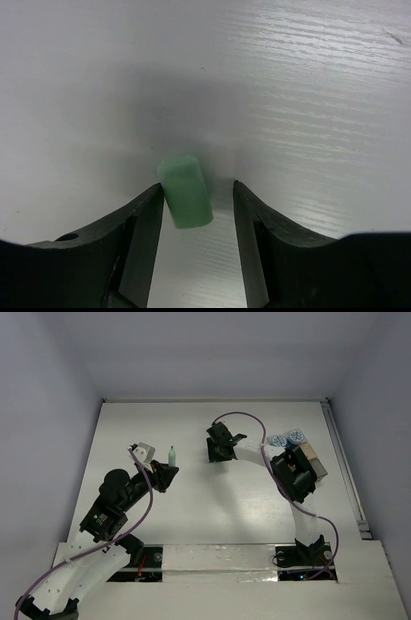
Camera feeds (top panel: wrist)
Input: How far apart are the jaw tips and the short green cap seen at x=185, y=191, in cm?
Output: 0.8 cm.
